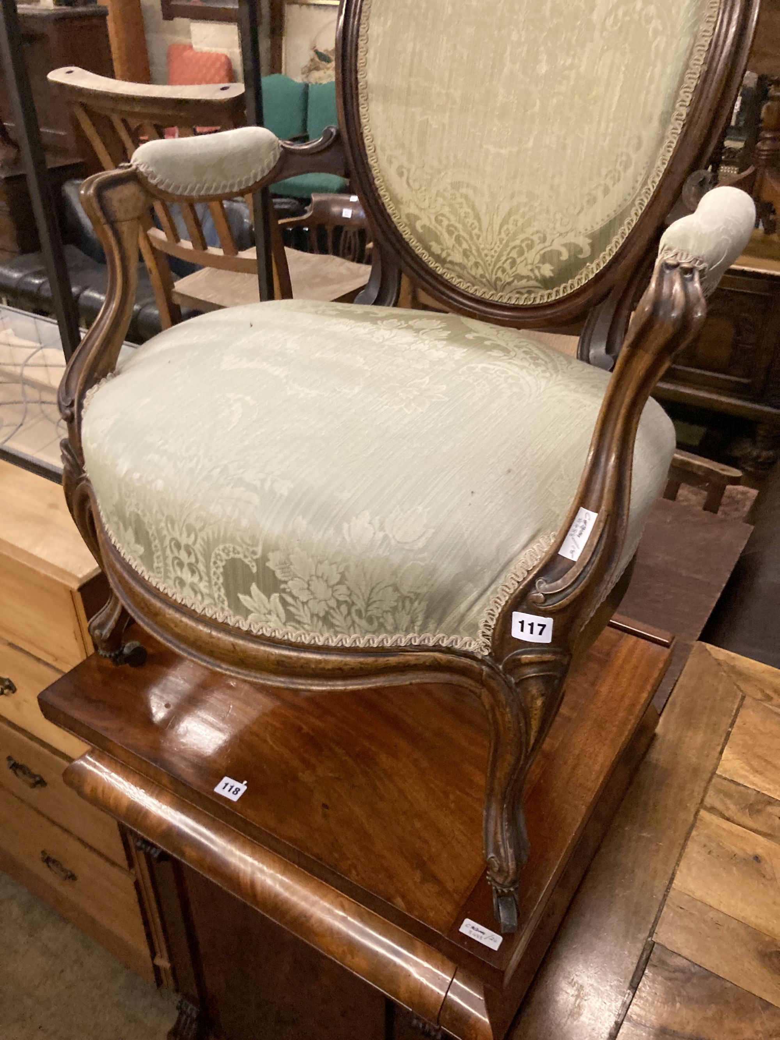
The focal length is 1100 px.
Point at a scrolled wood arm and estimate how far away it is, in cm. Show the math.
Pixel: (621, 416)
Edge pixels: (521, 653), (725, 187)
Size in pixels = sqrt((725 - 521)**2 + (653 - 187)**2) = 509 px
True size ~ 44.5 cm
Distance from the camera = focal length * true size / size in pixels = 1100 * 44.5 / 509 = 96.2 cm
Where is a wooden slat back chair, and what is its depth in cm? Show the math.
Pixel: (220, 262)
Edge pixels: (70, 66), (276, 296)
Size in pixels = sqrt((276 - 70)**2 + (296 - 66)**2) = 309 px
True size ~ 59.7 cm
Distance from the camera = focal length * true size / size in pixels = 1100 * 59.7 / 309 = 212.5 cm
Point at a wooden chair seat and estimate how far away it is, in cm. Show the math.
Pixel: (302, 281)
Edge pixels: (173, 291), (370, 270)
Size in pixels = sqrt((370 - 173)**2 + (291 - 270)**2) = 198 px
True size ~ 43.8 cm
Distance from the camera = focal length * true size / size in pixels = 1100 * 43.8 / 198 = 243.3 cm
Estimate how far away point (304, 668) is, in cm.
104.6
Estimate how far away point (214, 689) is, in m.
1.305
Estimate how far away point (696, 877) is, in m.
1.296
